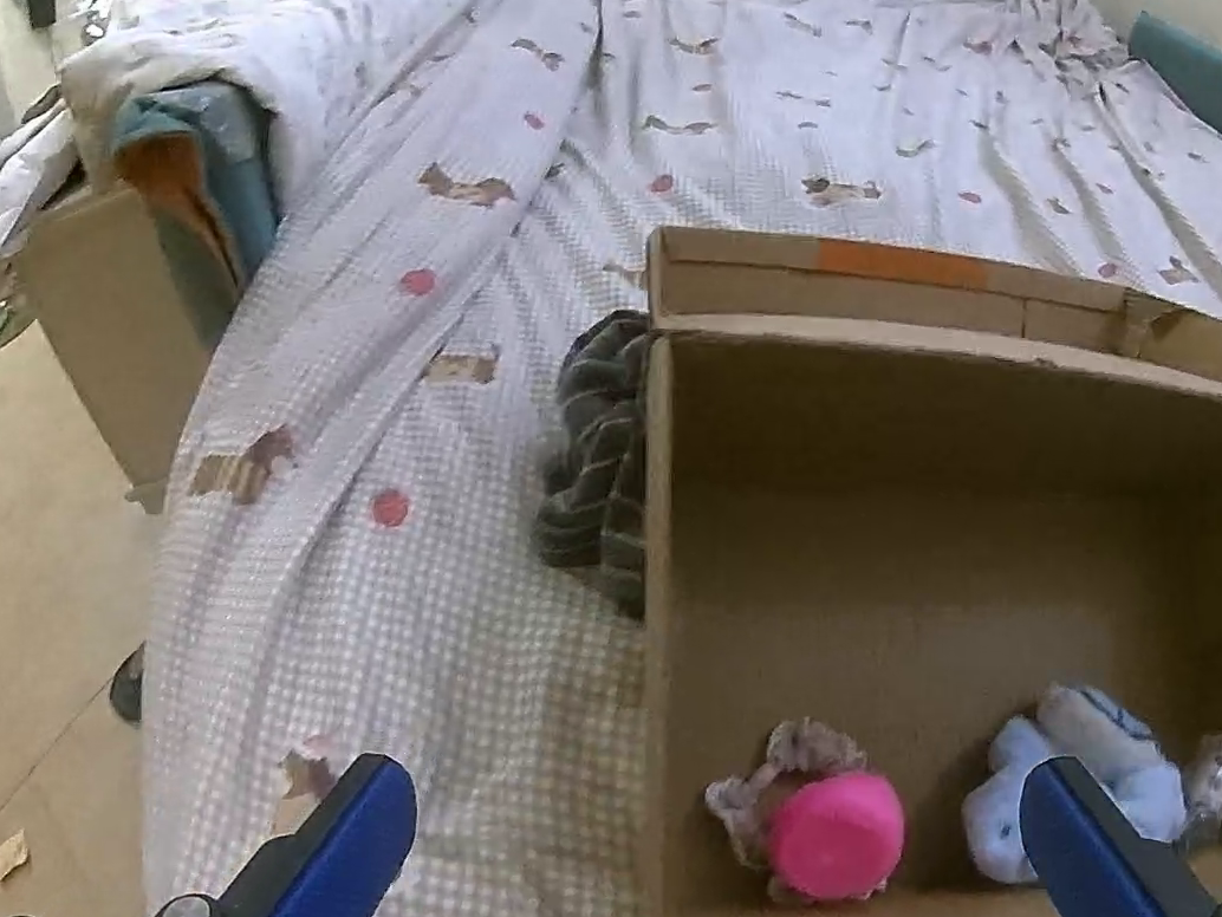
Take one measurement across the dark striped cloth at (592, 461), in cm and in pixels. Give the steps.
Actual span ≈ 12.4 cm
Opposite edges: (588, 572), (599, 322)
Span in the image = √((599 − 588)² + (572 − 322)²) = 250 px
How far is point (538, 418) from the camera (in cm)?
39.7
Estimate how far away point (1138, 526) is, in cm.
32.2
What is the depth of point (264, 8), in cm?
39.5
